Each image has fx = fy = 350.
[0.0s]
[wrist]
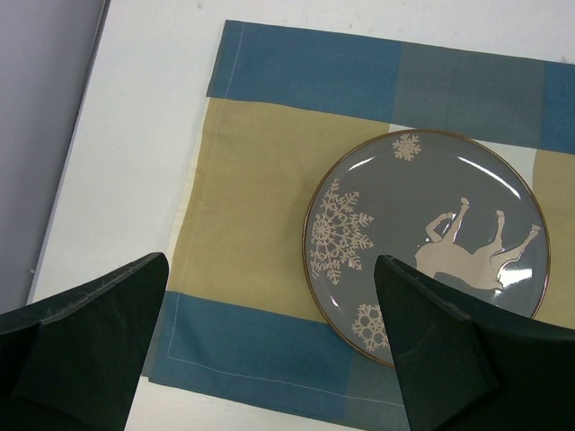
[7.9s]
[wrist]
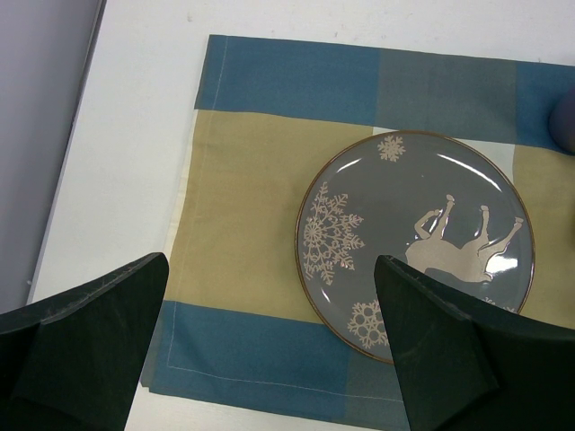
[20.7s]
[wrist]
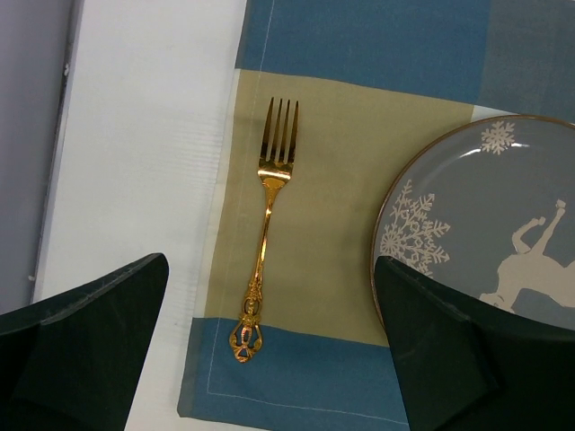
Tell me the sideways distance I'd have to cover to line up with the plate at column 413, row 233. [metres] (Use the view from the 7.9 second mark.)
right: 0.126 meters
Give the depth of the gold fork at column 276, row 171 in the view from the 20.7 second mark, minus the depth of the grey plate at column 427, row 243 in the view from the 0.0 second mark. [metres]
-0.051 meters
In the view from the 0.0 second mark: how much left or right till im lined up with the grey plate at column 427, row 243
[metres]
right: 0.135 meters
